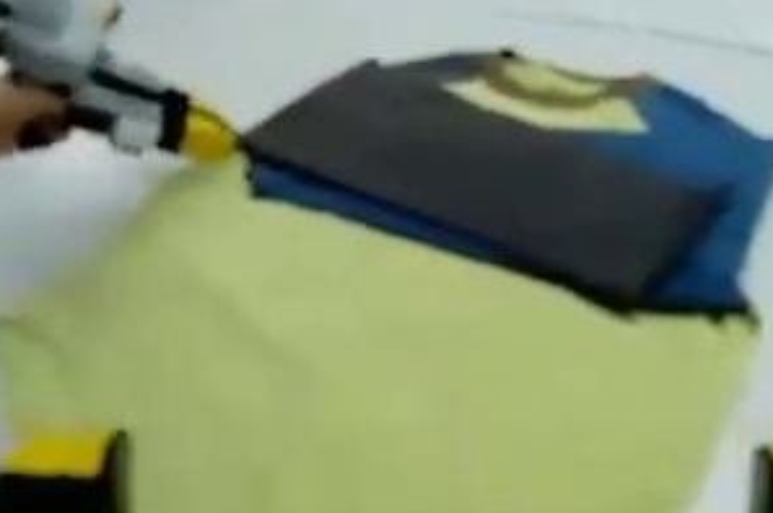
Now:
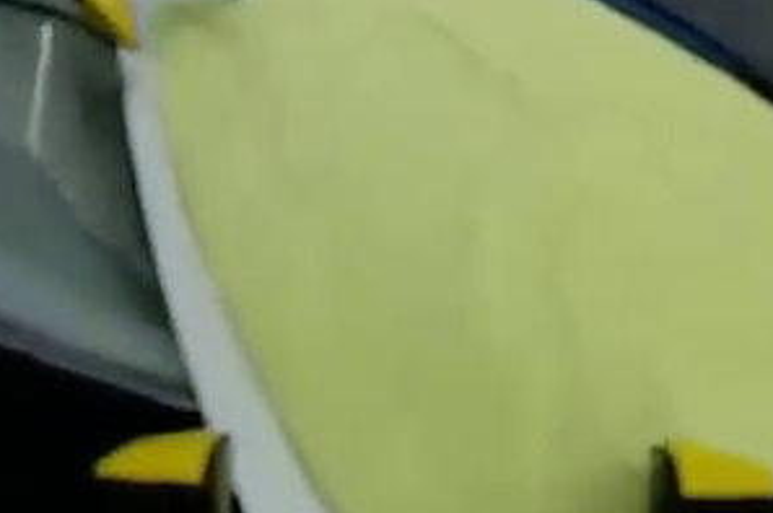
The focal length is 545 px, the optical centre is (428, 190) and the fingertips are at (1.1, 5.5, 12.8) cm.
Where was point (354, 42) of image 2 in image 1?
[145, 341]
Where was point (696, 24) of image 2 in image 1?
[455, 222]
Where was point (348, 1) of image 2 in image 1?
[139, 286]
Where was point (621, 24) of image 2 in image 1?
[386, 244]
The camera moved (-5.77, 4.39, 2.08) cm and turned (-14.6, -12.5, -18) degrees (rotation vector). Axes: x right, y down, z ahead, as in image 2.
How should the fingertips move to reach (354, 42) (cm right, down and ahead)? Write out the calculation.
Same point in image 1: (145, 341)
Lens distortion: too large to triangulate
Depth by eye: about 26.0 cm
Right of the camera: about -3.7 cm
Down from the camera: about -7.3 cm
Offset = (right, down, depth) - fingertips = (-3.7, -7.3, 26.0) - (1.1, 5.5, 12.8) = (-4.8, -12.8, 13.2) cm
Would closing now pinch that exact spot? no
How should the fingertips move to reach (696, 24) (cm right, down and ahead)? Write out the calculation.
Same point in image 1: (455, 222)
Lens distortion: too large to triangulate
Depth by eye: about 24.3 cm
Right of the camera: about 13.6 cm
Down from the camera: about -8.4 cm
Offset = (right, down, depth) - fingertips = (13.6, -8.4, 24.3) - (1.1, 5.5, 12.8) = (12.5, -13.9, 11.5) cm
Would closing now pinch that exact spot? no
